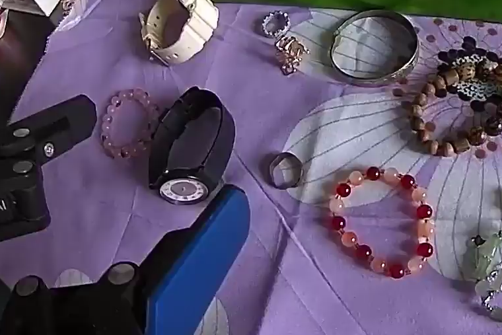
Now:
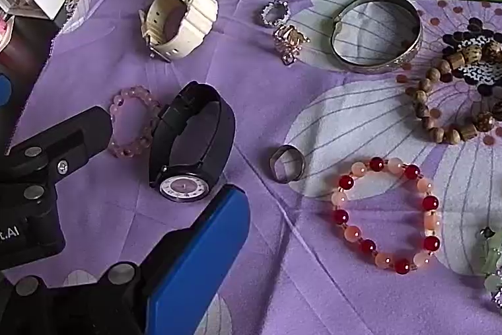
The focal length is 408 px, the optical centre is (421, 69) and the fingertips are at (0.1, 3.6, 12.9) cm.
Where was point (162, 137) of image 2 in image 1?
[161, 141]
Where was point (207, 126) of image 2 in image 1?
[206, 131]
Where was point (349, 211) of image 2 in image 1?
[346, 217]
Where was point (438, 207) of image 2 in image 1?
[431, 216]
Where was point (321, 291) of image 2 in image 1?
[317, 294]
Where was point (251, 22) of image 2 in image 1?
[252, 31]
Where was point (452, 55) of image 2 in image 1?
[447, 72]
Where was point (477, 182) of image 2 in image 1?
[469, 192]
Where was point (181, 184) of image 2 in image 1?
[181, 186]
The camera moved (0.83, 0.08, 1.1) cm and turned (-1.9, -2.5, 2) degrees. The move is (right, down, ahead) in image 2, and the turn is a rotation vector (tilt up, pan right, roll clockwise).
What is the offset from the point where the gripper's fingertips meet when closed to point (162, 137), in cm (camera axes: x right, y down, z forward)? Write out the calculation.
Same point in image 1: (161, 141)
Lens distortion: large, but it has little effect on this depth
Corrected for the turn = (161, 141) rotated by (1.9, 2.5, -2) degrees = (189, 134)
Parallax in x = 189 - 162 = 27 px
Pixels from centre = 189 - 421 = -232 px
Depth = (focal length * move right - pixels from centre * move ahead) / parallax = (408 * 0.83 - (-232) * 1.1) / 27 = (338.64 - (-255.2)) / 27 = 593.84 / 27 = 22.0 cm
Right of the camera ~ -16.7 cm
Down from the camera ~ 4.4 cm
From the fingertips = (right, down, depth) - fingertips = (-16.7, 4.4, 22.0) - (0.1, 3.6, 12.9) = (-16.8, 0.8, 9.1) cm
Between the fingers? no
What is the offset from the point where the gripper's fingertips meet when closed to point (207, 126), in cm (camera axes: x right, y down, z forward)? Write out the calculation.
Same point in image 1: (206, 131)
Lens distortion: large, but it has little effect on this depth
Corrected for the turn = (206, 131) rotated by (1.9, 2.5, -2) degrees = (231, 123)
Parallax in x = 231 - 207 = 24 px
Pixels from centre = 231 - 421 = -190 px
Depth = (focal length * move right - pixels from centre * move ahead) / parallax = (408 * 0.83 - (-190) * 1.1) / 24 = (338.64 - (-209)) / 24 = 547.64 / 24 = 22.8 cm
Right of the camera ~ -13.5 cm
Down from the camera ~ 3.6 cm
From the fingertips = (right, down, depth) - fingertips = (-13.5, 3.6, 22.8) - (0.1, 3.6, 12.9) = (-13.6, 0.0, 9.9) cm
Between the fingers? no
